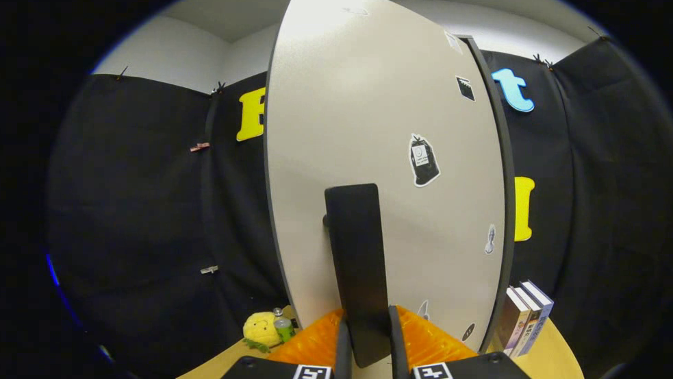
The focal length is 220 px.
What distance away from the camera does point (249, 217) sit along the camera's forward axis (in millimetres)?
934

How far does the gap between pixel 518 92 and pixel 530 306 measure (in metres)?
0.93

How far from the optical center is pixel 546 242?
0.60 meters

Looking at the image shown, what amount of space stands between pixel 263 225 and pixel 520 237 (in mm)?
1090

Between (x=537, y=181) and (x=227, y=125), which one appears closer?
(x=537, y=181)

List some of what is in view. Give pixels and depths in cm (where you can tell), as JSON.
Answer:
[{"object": "black upright bar handle", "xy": [357, 259]}, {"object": "shoe cabinet door", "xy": [368, 109]}, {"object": "small green-capped bottle", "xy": [284, 328], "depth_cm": 52.6}]

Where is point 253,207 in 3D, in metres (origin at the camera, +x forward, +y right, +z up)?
(0.947, -0.366, -0.084)

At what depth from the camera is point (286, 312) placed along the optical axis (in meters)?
0.82

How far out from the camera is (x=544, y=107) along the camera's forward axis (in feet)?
1.90

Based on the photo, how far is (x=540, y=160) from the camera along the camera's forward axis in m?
0.61

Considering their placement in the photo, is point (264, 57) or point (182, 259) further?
point (264, 57)

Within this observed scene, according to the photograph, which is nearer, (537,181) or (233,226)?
(537,181)

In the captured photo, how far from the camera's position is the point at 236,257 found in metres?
0.93

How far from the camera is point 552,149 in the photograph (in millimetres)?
581

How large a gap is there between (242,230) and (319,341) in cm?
95.1

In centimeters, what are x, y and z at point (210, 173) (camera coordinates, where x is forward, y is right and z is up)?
(96.0, -60.9, 10.3)

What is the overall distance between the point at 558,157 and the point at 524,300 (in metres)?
0.69

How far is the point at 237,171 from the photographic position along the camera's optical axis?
0.98 metres
